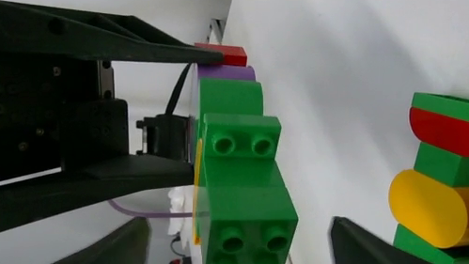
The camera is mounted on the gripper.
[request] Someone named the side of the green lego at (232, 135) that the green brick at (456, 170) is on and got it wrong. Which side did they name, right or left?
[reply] left
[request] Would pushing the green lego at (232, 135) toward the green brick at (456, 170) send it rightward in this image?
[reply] yes
